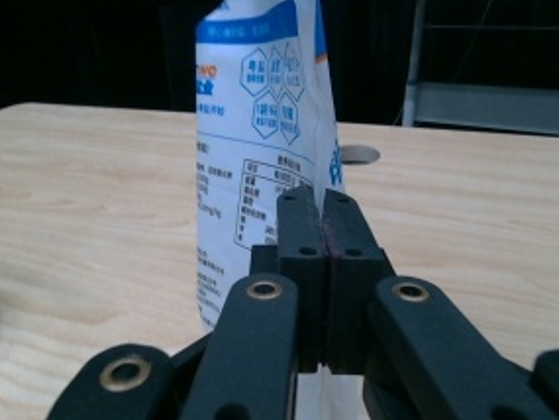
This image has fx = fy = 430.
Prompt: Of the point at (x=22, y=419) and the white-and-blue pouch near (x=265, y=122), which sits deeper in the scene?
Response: The more distant is the point at (x=22, y=419).

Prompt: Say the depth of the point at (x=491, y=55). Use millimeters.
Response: Roughly 1391 millimeters from the viewpoint.

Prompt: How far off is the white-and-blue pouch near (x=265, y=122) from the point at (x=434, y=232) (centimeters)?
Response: I get 20.7 centimeters.

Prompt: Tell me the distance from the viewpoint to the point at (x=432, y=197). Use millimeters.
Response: That's 327 millimeters.

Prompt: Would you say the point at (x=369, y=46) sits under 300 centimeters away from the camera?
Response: Yep.

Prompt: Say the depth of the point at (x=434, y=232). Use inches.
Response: I'd say 11.3 inches.

